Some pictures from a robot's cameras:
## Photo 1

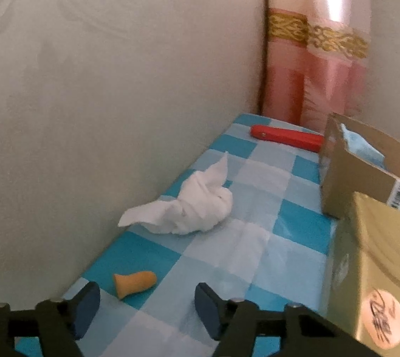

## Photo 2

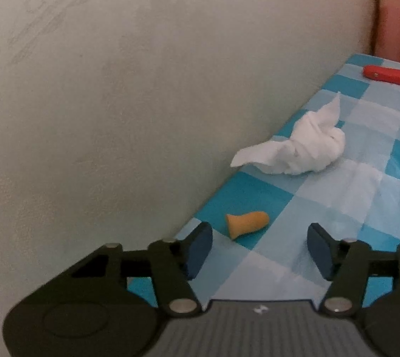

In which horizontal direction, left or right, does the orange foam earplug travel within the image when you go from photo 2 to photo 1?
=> left
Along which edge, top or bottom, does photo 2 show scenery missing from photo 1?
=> bottom
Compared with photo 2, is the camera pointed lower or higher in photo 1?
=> higher
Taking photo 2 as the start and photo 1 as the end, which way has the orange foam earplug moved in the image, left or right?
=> left
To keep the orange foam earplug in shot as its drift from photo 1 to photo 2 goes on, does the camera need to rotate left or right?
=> right
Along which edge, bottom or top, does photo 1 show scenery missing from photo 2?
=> top
